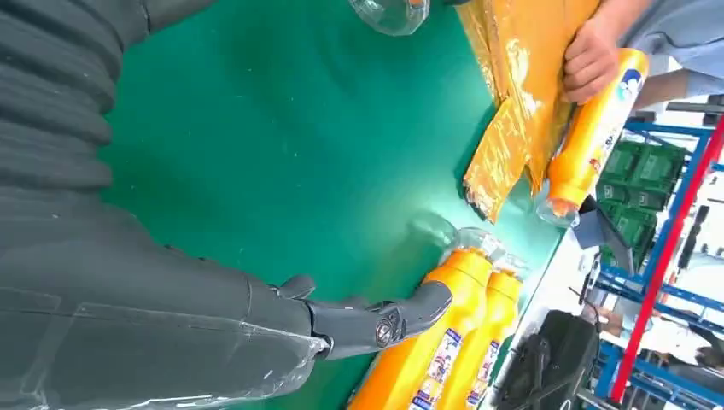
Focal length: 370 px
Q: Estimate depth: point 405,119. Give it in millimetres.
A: 325 mm.
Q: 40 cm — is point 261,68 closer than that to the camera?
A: Yes.
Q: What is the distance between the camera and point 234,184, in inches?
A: 9.0 in.
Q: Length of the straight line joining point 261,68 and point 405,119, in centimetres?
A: 14.3 cm.
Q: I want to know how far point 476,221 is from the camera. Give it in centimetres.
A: 47.6 cm.
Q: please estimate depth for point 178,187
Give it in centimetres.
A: 20.6 cm.
